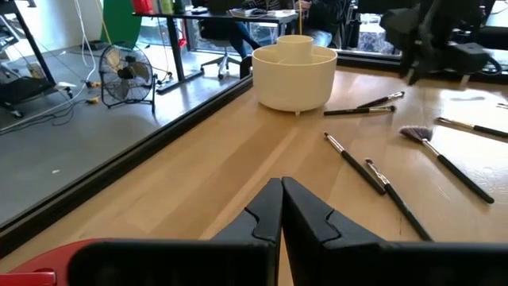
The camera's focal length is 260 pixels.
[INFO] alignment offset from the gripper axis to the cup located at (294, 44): right by 2.0 in / up by 2.7 in
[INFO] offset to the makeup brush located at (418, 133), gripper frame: right by 9.1 in / down by 2.3 in / forward by 10.6 in
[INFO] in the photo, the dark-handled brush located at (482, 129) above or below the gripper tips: above
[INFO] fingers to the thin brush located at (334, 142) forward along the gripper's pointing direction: 10.0 in
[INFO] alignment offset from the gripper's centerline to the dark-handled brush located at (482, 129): right by 13.4 in / down by 2.2 in
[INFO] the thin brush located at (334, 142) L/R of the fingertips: right
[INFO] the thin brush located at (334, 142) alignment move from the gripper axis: right by 4.0 in / down by 2.6 in
